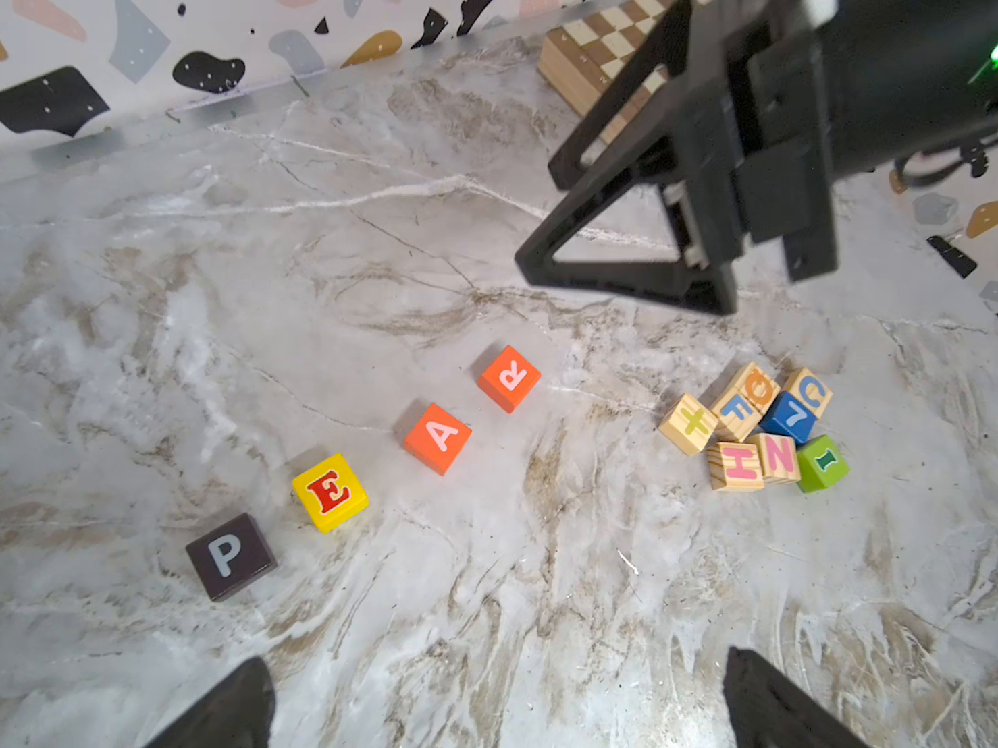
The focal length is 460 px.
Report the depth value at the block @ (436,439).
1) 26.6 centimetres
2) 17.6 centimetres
1

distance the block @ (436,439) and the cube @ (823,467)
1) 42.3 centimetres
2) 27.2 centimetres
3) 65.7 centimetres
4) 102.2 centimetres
2

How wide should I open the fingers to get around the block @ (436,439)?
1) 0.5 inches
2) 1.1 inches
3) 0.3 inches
2

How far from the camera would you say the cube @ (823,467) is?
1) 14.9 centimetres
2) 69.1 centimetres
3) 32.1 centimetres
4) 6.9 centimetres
3

